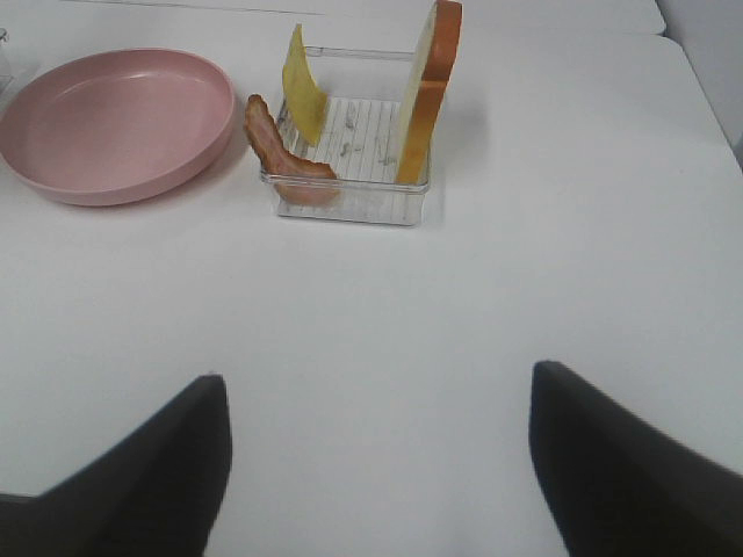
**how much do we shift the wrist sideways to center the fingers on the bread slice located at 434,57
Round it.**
My estimate is 5 cm right.

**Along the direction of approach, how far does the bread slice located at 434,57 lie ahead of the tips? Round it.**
Around 33 cm forward.

